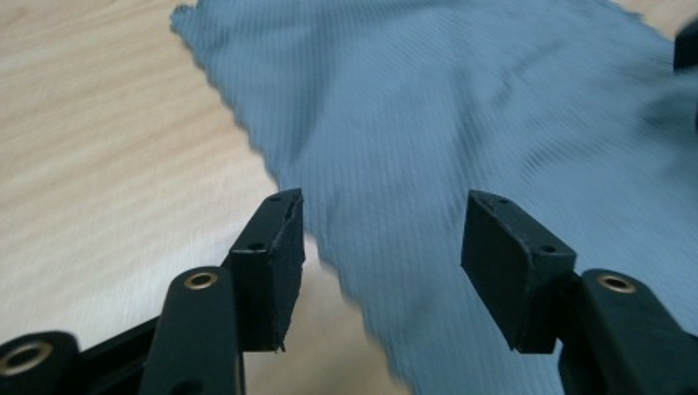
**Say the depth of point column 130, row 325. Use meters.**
The distance from the camera to point column 130, row 325 is 0.103 m.

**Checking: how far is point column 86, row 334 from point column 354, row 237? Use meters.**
Measured point to point, point column 86, row 334 and point column 354, row 237 are 0.084 m apart.

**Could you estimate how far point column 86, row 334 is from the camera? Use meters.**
Measured from the camera, point column 86, row 334 is 0.100 m away.

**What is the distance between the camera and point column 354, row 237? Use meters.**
Point column 354, row 237 lies at roughly 0.124 m from the camera.

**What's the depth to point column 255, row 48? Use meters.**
In this image, the depth of point column 255, row 48 is roughly 0.168 m.

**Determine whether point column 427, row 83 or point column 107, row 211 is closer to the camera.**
Depth-wise, of point column 427, row 83 and point column 107, row 211, the nearer is point column 107, row 211.

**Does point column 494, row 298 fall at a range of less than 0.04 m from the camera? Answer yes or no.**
No

